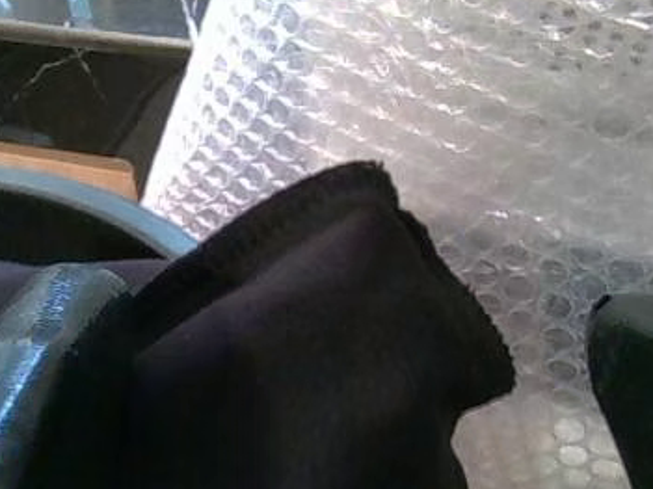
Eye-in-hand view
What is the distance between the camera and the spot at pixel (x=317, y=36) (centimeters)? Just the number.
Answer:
19.7
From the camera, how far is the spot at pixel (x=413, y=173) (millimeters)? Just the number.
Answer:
208
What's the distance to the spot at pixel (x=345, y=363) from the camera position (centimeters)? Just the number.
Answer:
10.1
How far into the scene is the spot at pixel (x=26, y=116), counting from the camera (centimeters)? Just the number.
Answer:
48.1
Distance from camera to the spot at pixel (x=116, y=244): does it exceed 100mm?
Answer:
yes
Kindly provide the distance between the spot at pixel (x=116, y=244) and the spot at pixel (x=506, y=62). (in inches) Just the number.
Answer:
4.4
